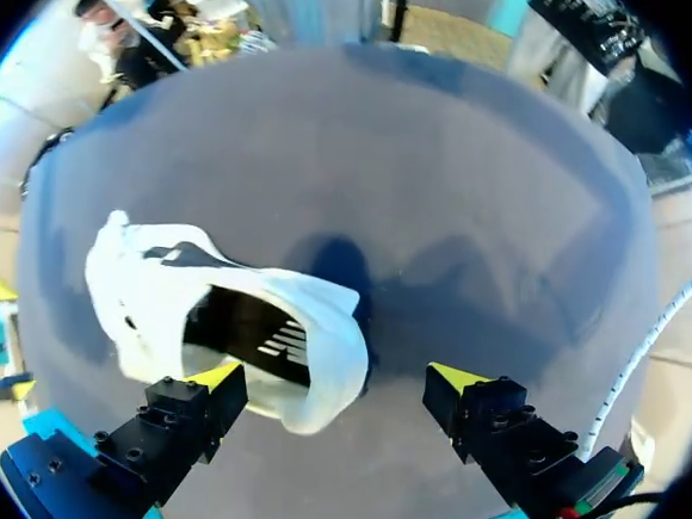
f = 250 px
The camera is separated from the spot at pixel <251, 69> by 8.9 inches.
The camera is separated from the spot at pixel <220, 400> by 2.9 inches.
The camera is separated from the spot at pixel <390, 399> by 7.8 inches.
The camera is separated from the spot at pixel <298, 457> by 7.6 inches.
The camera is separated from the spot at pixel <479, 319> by 8.0 inches.
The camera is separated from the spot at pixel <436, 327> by 8.0 inches.
